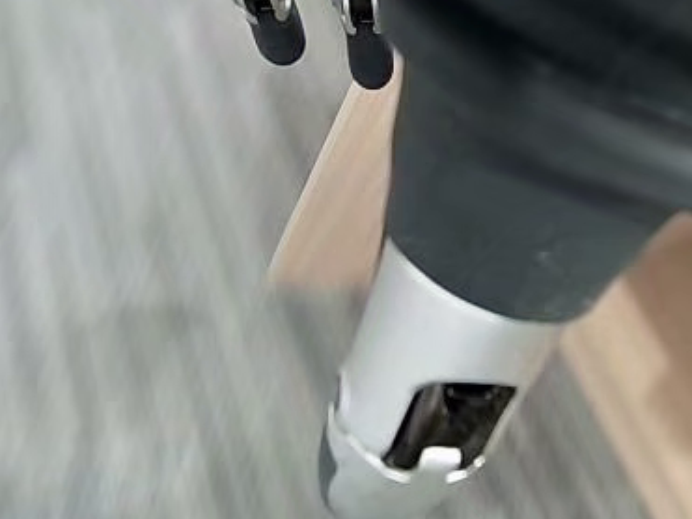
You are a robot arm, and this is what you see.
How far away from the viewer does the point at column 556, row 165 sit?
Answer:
About 6.1cm.
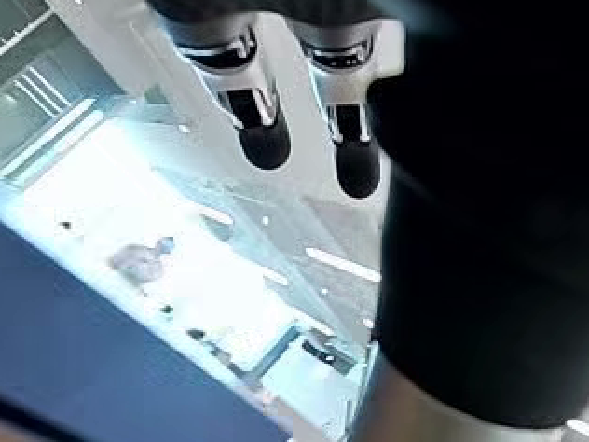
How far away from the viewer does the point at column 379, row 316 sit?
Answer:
About 8.4cm.
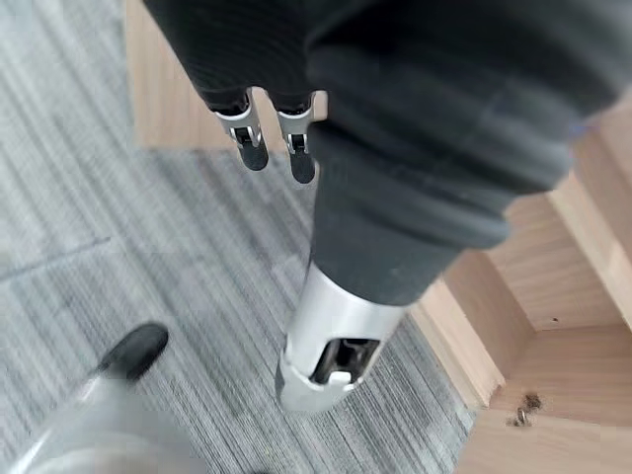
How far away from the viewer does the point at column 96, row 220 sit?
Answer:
About 56.3cm.
